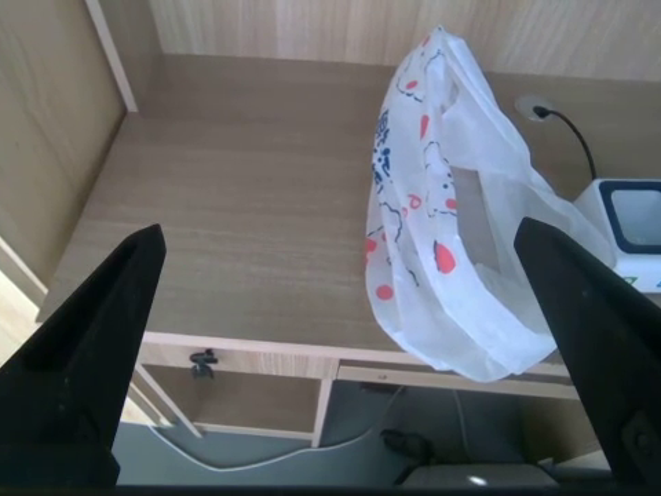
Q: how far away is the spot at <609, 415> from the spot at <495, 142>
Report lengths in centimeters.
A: Approximately 47.6 centimeters
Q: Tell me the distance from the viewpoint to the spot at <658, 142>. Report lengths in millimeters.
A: Approximately 640 millimeters
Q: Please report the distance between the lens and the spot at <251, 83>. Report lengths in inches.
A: Approximately 25.8 inches
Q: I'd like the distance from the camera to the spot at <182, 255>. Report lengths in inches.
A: Approximately 18.9 inches
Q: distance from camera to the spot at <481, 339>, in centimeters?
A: Approximately 38.9 centimeters
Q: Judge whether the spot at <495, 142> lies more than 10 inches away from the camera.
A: Yes
